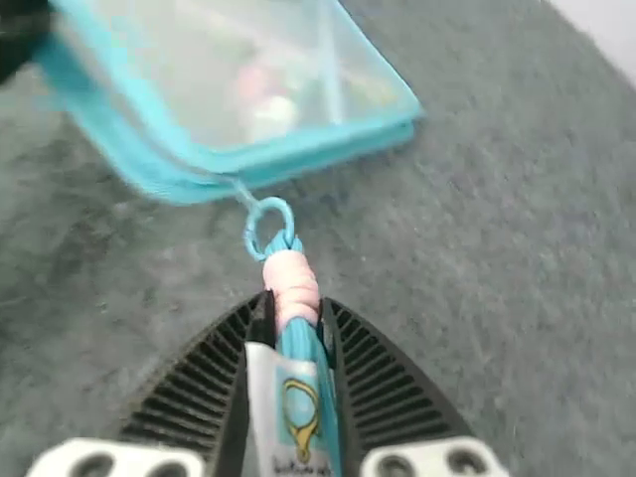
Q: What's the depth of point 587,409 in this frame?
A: Relative to the camera, point 587,409 sits at a depth of 31.4 centimeters.
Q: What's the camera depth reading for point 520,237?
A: From the lens, point 520,237 is about 33.6 centimeters away.
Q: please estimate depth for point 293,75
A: The distance between the lens and point 293,75 is 30.1 centimeters.
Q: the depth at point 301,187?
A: From the lens, point 301,187 is about 30.3 centimeters away.
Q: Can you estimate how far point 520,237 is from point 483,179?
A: Going straight from point 483,179 to point 520,237 covers 5.1 centimeters.
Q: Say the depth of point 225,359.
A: Seen from the camera, point 225,359 lies at a depth of 10.1 centimeters.
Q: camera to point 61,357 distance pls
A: From where the picture was taken, point 61,357 is about 24.5 centimeters away.
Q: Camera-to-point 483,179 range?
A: In camera coordinates, point 483,179 has a depth of 34.1 centimeters.
